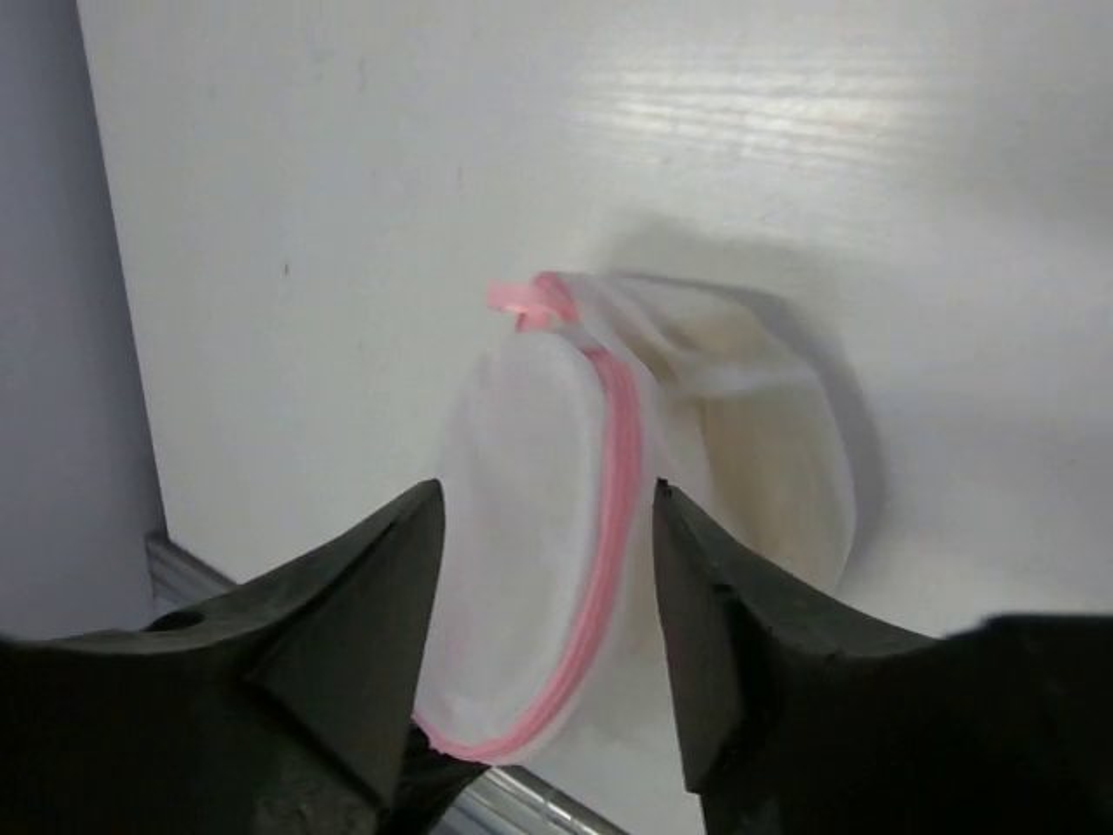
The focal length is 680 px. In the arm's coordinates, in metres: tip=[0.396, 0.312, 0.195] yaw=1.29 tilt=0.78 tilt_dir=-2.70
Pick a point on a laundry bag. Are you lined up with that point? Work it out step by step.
Laundry bag: at (693, 390)
Spot straight below the gripper: (729, 387)
Gap right in the picture: about -0.008 m
Gap up in the picture: about 0.000 m
Picture right, in the arm's axes = (cos(yaw), sin(yaw)) = (cos(1.29), sin(1.29)) = (0.277, 0.961)
Picture up, in the arm's axes = (-sin(yaw), cos(yaw)) = (-0.961, 0.277)
Move = gap right * picture right + gap up * picture up = -0.008 * (0.277, 0.961) + 0.000 * (-0.961, 0.277) = (-0.002, -0.008) m
New position = tip + move = (0.396, 0.312) + (-0.002, -0.008) = (0.394, 0.304) m
Length of the move = sqrt((-0.002)^2 + (-0.008)^2) = 0.008 m
Lined up (within 0.02 m)? 0.008 < 0.02, so yes
